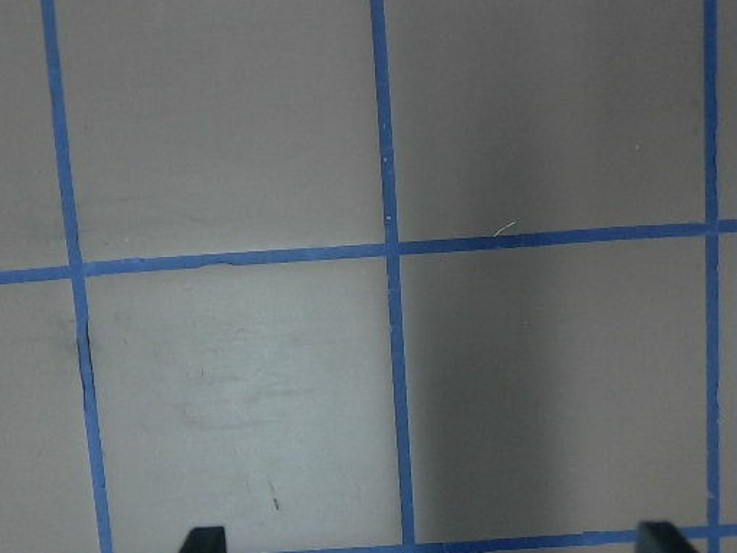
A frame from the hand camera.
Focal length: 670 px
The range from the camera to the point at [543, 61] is 49.3 cm.
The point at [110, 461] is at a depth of 52.2 cm.
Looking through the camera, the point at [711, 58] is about 49.0 cm away.
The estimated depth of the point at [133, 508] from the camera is 52.4 cm.
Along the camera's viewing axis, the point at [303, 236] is 50.6 cm out.
